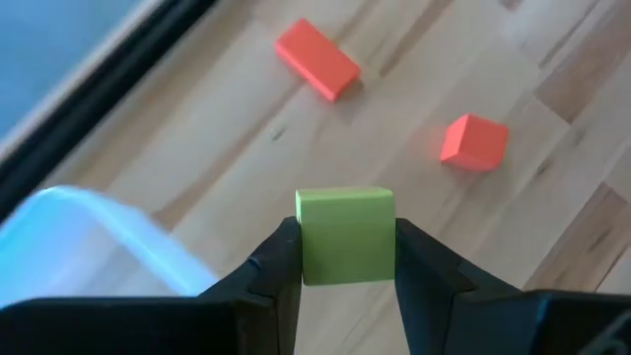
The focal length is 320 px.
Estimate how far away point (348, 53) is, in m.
0.251
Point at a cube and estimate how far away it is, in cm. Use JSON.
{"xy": [347, 218], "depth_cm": 10.0}
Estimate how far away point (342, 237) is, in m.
0.100
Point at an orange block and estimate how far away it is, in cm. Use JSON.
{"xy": [308, 50], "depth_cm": 23.5}
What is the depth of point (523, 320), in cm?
4.6
